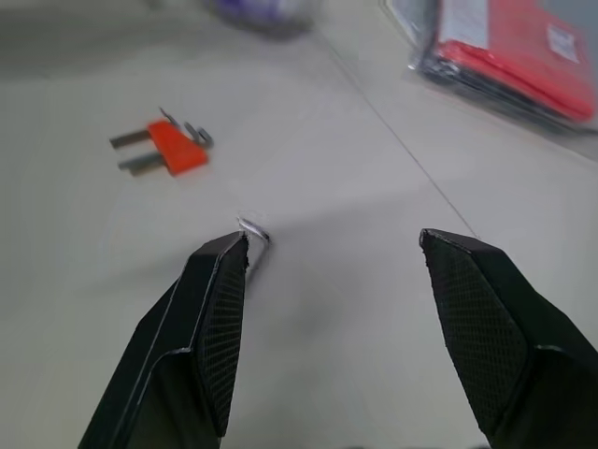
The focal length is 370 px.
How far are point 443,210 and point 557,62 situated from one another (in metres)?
0.324

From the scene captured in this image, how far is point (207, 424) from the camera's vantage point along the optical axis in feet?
0.217

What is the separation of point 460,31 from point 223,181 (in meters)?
0.359

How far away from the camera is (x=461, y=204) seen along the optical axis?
13.47 inches

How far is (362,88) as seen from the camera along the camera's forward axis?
396 millimetres

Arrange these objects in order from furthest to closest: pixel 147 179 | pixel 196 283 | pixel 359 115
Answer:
1. pixel 359 115
2. pixel 147 179
3. pixel 196 283

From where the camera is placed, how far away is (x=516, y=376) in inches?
2.38

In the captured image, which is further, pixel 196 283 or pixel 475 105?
pixel 475 105

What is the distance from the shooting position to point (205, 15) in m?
0.378

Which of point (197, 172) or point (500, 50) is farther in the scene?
point (500, 50)

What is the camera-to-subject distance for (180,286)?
70 millimetres

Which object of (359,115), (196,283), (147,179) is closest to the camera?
(196,283)

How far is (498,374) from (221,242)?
63mm

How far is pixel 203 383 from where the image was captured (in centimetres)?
6.1

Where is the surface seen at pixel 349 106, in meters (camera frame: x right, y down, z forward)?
(0.054, -0.120, 0.372)

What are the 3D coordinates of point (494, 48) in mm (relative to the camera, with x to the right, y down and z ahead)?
(238, -212, 439)

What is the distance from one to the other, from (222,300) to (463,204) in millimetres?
322

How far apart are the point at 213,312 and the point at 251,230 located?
18.7cm

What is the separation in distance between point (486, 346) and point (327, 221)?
0.680 ft

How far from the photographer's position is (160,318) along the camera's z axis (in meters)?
0.064

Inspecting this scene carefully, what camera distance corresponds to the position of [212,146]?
0.285 m

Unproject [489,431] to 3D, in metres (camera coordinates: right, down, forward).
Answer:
(0.036, 0.039, 0.068)

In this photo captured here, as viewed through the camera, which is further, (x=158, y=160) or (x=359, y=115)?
(x=359, y=115)
